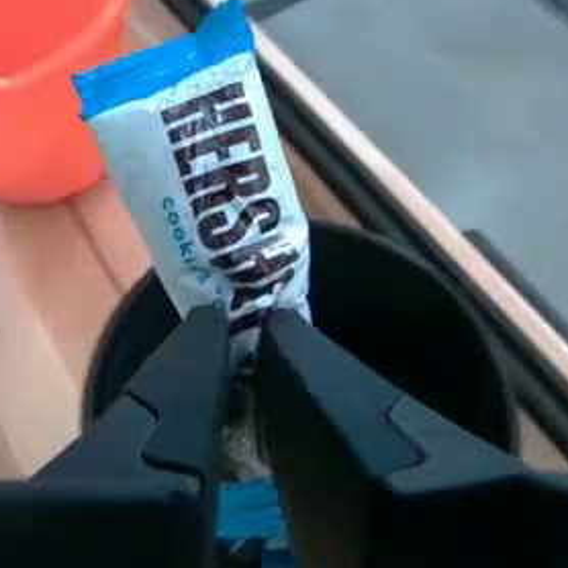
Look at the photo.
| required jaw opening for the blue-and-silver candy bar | 25 millimetres |
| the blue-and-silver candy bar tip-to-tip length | 43 millimetres |
